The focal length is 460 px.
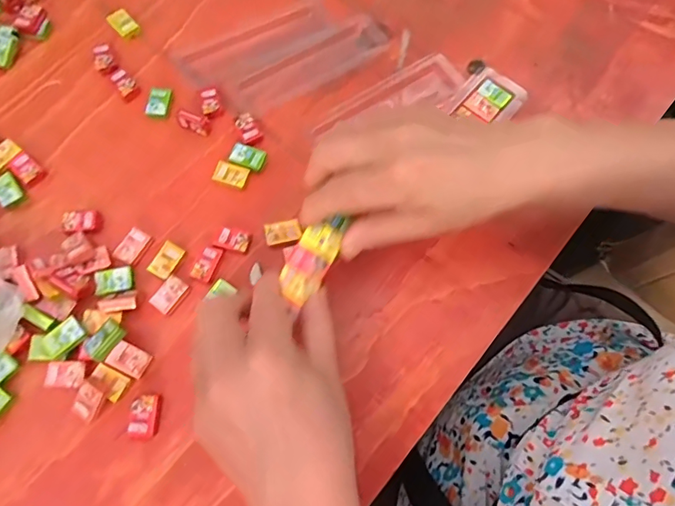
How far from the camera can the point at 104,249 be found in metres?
0.335

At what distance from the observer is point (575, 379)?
1.150ft

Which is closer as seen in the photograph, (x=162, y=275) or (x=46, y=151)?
(x=162, y=275)

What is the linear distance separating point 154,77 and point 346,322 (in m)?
0.256

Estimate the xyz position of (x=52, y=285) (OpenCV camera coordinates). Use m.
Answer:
(-0.192, 0.022, 0.310)

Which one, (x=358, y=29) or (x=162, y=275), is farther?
(x=358, y=29)

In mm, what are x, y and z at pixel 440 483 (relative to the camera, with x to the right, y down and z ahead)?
(77, 174, 347)

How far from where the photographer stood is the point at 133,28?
15.57 inches

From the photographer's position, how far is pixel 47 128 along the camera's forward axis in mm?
368

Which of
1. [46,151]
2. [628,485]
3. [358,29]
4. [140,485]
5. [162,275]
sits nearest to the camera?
[628,485]

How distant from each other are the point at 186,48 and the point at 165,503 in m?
0.347

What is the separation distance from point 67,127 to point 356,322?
0.906 ft

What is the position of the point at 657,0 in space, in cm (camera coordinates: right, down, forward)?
(28.5, -22.4, 41.1)

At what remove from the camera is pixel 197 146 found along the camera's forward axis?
36.5cm

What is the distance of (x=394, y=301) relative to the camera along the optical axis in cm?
33.2

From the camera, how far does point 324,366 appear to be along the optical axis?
9.45 inches

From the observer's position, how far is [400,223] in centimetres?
27.0

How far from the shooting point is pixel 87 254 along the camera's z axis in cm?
32.3

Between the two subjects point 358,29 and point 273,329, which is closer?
point 273,329

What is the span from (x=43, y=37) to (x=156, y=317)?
10.65 inches

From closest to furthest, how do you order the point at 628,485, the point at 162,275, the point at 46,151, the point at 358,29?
the point at 628,485, the point at 162,275, the point at 46,151, the point at 358,29

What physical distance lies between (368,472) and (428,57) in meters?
0.320

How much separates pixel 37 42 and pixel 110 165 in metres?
0.141
